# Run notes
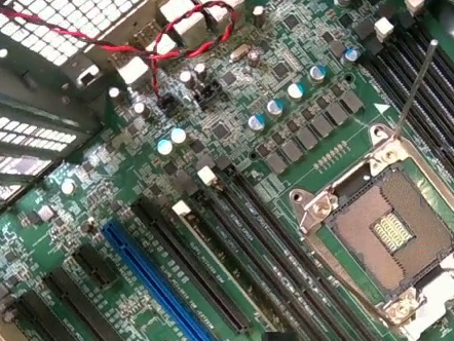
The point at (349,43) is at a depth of 8.6 inches.
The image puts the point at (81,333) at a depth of 8.7 inches.
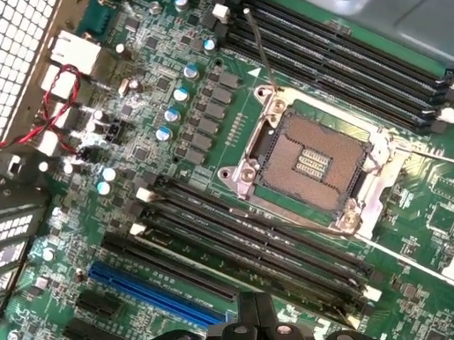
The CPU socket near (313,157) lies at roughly 8.6 inches from the camera.
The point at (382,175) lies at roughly 8.3 inches from the camera.
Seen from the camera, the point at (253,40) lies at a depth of 8.5 inches.
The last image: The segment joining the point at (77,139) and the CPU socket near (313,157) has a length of 5.9 inches.
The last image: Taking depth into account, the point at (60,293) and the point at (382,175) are 8.5 inches apart.
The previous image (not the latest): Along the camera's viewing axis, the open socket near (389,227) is 8.4 inches out.
